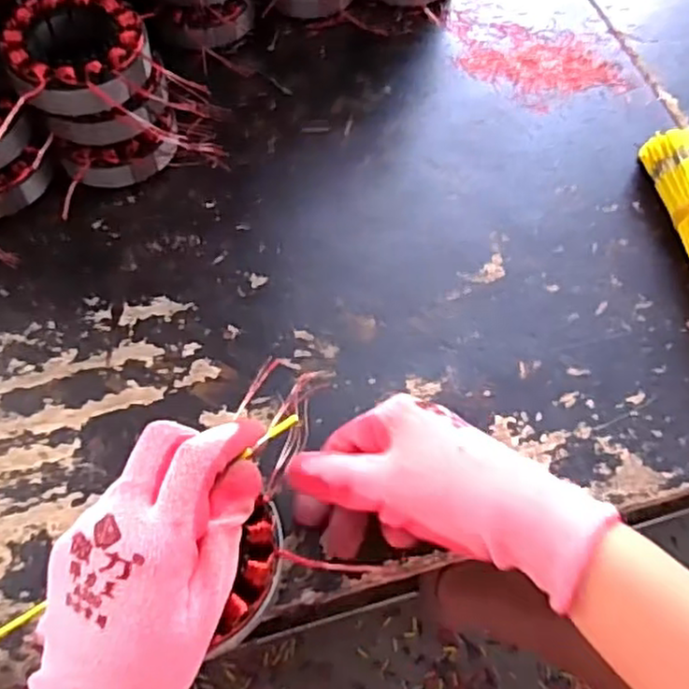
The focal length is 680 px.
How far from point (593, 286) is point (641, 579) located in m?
0.217

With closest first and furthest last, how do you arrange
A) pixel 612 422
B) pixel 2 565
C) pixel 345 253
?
1. pixel 2 565
2. pixel 612 422
3. pixel 345 253

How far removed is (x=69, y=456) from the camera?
0.399m

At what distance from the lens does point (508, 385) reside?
1.407 ft

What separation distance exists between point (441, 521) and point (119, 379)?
217mm

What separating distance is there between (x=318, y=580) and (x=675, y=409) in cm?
23.5

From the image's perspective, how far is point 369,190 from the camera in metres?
0.489

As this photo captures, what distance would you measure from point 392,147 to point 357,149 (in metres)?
0.027

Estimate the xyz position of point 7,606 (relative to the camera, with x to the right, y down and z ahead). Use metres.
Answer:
(-0.170, 0.129, 0.367)

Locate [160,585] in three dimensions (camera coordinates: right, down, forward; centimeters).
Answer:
(-7.3, 9.3, 28.7)

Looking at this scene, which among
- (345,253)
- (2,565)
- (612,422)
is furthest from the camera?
(345,253)

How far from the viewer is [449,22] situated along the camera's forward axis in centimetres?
56.5

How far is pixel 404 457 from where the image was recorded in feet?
1.069

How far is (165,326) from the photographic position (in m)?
0.438

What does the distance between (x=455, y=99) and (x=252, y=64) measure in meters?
0.172

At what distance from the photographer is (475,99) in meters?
0.527

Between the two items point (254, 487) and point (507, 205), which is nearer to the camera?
point (254, 487)

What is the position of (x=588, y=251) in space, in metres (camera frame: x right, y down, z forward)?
(0.170, -0.067, 0.472)

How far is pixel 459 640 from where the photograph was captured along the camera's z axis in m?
0.898

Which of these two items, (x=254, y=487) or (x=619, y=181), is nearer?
(x=254, y=487)

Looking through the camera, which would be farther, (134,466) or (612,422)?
(612,422)

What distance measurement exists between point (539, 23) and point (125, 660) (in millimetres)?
554

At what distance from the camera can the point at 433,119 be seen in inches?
20.33
